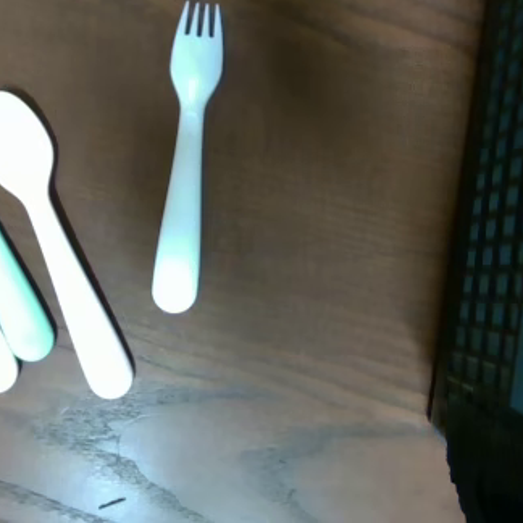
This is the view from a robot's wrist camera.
Q: What is the remaining forward travel for the fingers to reach the white fork at pixel (197, 52)? In mm, please. Digits only.
A: 205
Q: For the white fork at pixel (197, 52), give the up-or-down offset from the gripper's boresight in the wrist image. In mm, please.
A: 38 up
